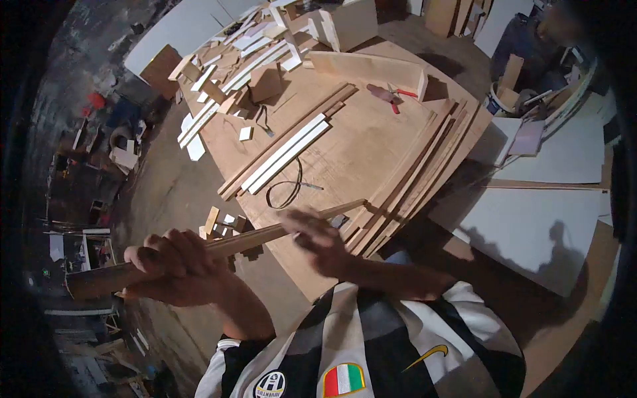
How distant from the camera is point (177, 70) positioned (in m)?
0.630

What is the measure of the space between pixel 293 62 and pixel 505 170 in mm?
1736

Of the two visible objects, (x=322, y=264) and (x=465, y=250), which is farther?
(x=465, y=250)

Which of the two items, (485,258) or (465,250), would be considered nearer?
(485,258)

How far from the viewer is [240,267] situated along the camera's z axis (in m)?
1.662

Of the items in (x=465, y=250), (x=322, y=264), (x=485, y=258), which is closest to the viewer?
(x=322, y=264)

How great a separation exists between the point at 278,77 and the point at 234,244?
105.1 cm

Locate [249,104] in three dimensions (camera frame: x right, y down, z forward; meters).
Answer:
(-0.366, -0.483, 1.009)

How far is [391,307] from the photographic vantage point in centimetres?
30.9

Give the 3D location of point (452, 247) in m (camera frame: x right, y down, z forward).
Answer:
(0.818, 0.338, 0.994)

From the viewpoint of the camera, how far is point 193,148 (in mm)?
1072

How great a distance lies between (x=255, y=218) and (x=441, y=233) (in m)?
1.078

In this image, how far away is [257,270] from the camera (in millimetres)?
1679

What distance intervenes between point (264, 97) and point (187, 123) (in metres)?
0.621

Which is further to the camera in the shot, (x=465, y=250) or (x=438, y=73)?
(x=465, y=250)

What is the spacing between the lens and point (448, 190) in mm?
1079

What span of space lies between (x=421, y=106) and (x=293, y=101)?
61.8cm

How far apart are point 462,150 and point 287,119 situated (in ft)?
2.694

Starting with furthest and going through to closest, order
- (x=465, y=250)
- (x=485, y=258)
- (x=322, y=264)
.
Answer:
(x=465, y=250) → (x=485, y=258) → (x=322, y=264)

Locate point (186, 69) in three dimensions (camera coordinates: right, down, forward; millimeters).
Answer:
(-577, -545, 650)

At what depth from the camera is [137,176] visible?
2.497 m

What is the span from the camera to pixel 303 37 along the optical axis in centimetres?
91.8

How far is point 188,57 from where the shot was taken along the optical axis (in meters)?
0.650
